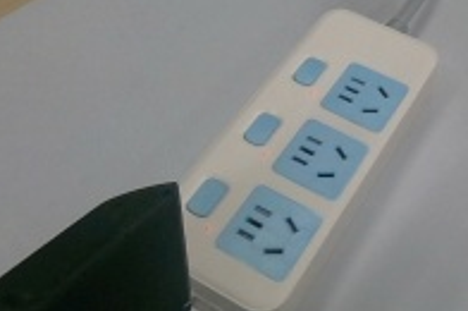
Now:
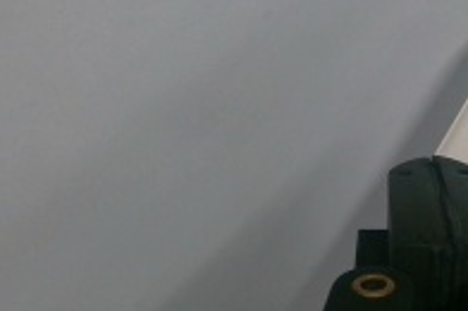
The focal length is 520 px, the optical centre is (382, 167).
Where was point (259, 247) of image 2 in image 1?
[163, 153]
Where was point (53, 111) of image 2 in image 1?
[38, 81]
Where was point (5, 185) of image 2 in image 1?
[3, 121]
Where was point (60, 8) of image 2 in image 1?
[48, 25]
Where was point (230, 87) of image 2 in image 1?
[153, 67]
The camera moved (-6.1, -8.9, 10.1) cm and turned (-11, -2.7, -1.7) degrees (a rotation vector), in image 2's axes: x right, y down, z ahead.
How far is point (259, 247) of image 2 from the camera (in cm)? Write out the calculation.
Same point in image 1: (163, 153)
Lens distortion: small
Without the rotation = (163, 153) rotated by (11, 2.7, 1.7) degrees = (188, 46)
Shift in y = 46 - 247 = -201 px
Pixels from centre = 46 - 167 = -121 px
Depth = (focal length × move down - pixels from centre × move ahead) / shift = (520 × (-8.9) - (-121) × 10.1) / (-201) = (-4628 - (-1222.1)) / (-201) = -3405.9 / (-201) = 16.9 cm
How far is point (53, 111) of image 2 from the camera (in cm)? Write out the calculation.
Same point in image 1: (38, 81)
Lens distortion: small
Without the rotation = (38, 81) rotated by (11, 2.7, 1.7) degrees = (59, -32)
Shift in y = -32 - 111 = -143 px
Pixels from centre = -32 - 167 = -199 px
Depth = (focal length × move down - pixels from centre × move ahead) / shift = (520 × (-8.9) - (-199) × 10.1) / (-143) = (-4628 - (-2009.9)) / (-143) = -2618.1 / (-143) = 18.3 cm
